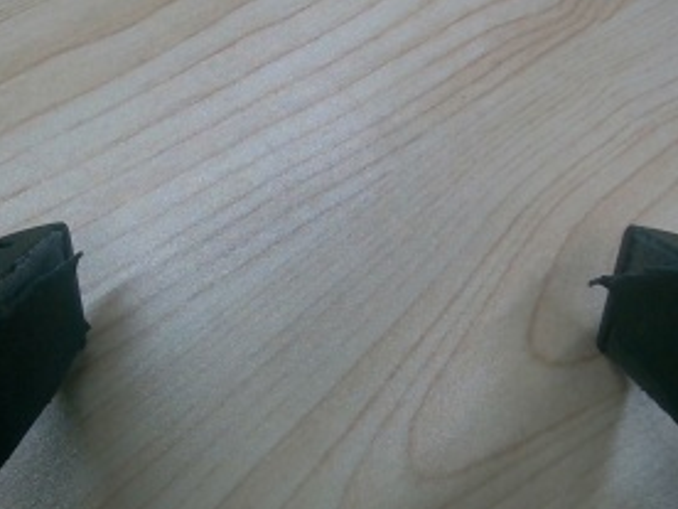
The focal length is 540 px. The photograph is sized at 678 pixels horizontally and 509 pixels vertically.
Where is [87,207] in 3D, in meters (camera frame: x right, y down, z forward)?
(-0.062, -0.012, 0.127)

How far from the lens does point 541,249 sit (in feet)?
0.44

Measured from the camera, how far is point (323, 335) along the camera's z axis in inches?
4.79

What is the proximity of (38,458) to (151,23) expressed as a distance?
0.12 m

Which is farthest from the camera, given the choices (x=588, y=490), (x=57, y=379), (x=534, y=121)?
(x=534, y=121)

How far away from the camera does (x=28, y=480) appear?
0.10m

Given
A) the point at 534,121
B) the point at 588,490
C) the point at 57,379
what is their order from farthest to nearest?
the point at 534,121 > the point at 588,490 > the point at 57,379

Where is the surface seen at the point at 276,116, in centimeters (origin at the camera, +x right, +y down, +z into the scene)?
(-1.7, -3.6, 14.0)

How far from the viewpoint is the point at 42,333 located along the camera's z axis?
0.08m

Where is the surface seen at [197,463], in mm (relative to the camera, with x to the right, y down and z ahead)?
(-30, 44, 110)

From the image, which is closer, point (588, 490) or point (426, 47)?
point (588, 490)

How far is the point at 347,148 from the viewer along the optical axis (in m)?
0.14

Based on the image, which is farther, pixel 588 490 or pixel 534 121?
pixel 534 121

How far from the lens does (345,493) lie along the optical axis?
0.366 ft

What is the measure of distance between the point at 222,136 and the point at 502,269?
77 mm

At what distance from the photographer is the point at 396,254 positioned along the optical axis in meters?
0.13

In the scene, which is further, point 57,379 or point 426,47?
point 426,47

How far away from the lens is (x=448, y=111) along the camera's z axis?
14.5 centimetres

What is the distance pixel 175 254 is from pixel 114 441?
0.143ft

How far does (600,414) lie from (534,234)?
0.142ft

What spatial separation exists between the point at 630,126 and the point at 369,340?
9.2 centimetres

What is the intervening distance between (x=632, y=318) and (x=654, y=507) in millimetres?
52

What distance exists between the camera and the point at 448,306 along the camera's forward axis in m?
0.13
